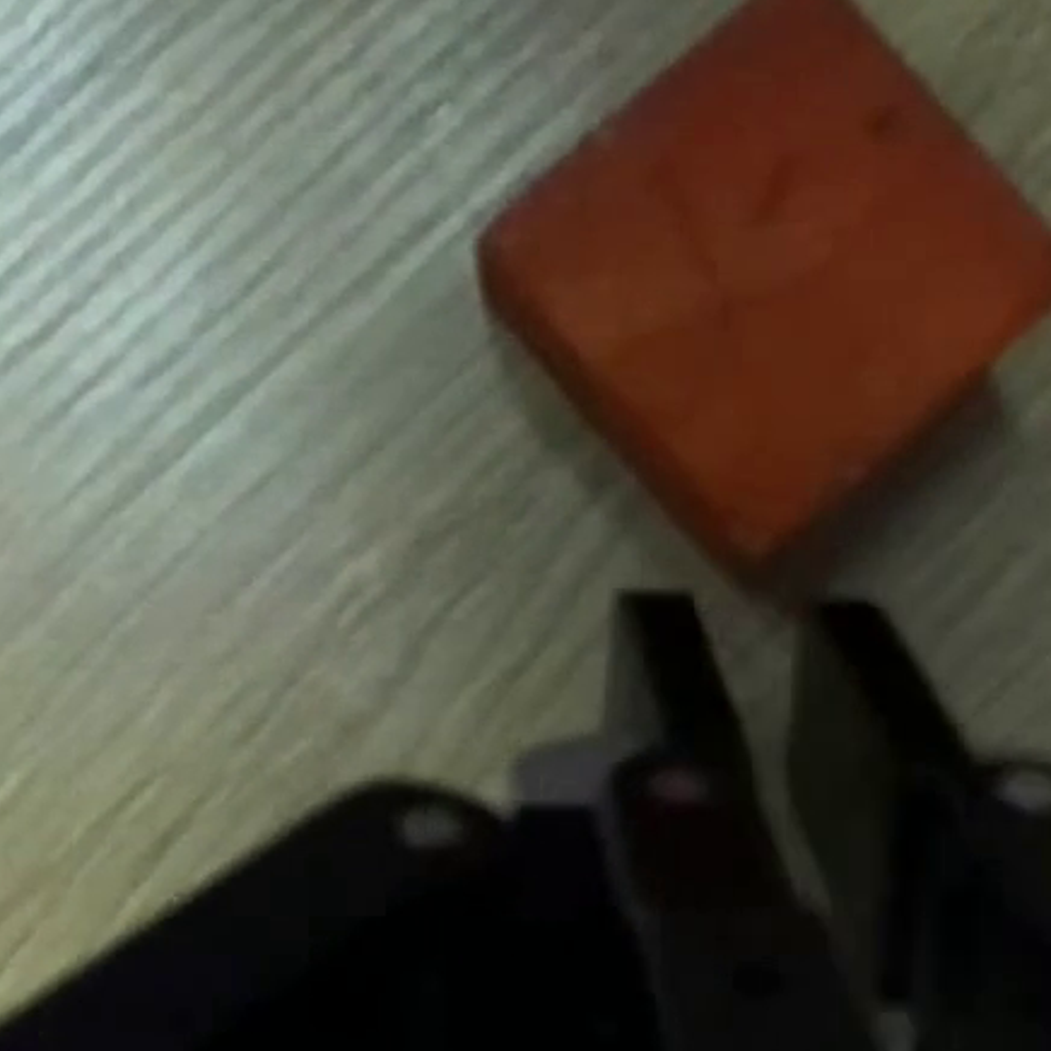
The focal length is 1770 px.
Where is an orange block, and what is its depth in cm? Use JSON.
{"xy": [777, 263], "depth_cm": 15.5}
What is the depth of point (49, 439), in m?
0.197
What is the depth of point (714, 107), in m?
0.157
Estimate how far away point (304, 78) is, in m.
0.197
